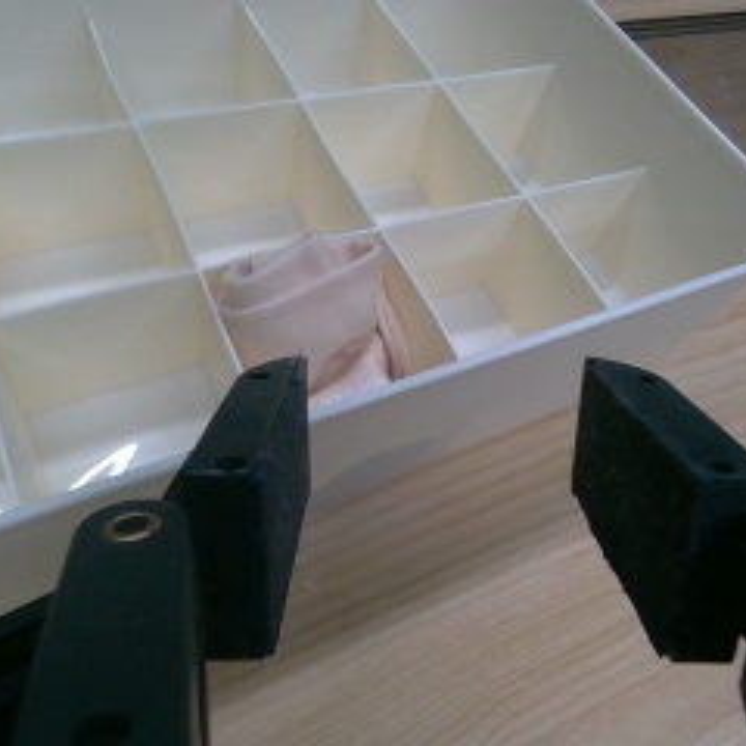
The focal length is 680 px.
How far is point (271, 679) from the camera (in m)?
0.18
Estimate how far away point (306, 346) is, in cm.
18.3
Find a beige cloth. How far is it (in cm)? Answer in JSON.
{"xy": [303, 303], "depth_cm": 17.8}
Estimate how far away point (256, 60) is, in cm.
26.2
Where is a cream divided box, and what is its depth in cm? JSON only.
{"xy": [10, 163], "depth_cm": 20.4}
